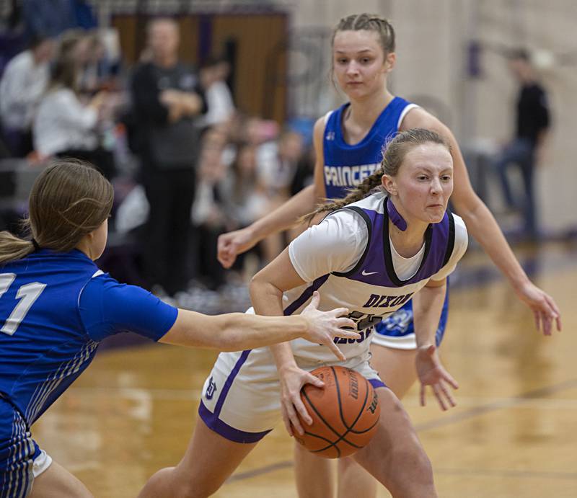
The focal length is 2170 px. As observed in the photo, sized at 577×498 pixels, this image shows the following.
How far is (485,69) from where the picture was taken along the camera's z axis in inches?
1260

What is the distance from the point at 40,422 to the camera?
1105 cm

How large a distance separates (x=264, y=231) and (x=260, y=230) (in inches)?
0.7

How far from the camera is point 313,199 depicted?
7.98 m

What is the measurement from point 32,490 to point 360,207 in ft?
4.37

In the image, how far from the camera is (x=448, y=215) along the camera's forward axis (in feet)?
21.4

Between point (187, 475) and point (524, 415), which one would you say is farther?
point (524, 415)

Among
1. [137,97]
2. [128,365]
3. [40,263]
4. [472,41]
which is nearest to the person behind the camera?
[40,263]

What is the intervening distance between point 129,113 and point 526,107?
43.2ft

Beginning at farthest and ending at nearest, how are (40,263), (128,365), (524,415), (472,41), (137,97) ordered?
1. (472,41)
2. (137,97)
3. (128,365)
4. (524,415)
5. (40,263)

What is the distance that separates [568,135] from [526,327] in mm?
16425

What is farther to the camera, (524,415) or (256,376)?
(524,415)

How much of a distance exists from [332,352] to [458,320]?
11.8 m

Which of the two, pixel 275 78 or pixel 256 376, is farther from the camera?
pixel 275 78

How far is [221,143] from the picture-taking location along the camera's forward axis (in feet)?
64.2

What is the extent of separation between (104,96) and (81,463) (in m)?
9.36

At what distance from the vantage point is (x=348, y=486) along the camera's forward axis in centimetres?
712

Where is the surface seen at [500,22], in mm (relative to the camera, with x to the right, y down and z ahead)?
(3133, -3352, 32117)

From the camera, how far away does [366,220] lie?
6.19 metres

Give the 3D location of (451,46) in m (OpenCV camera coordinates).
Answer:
(2.24, -2.79, 29.92)

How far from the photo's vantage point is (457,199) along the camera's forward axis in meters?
7.50

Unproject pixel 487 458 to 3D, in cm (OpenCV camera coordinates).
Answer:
(87, 91, 947)

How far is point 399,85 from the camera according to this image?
31.1 metres
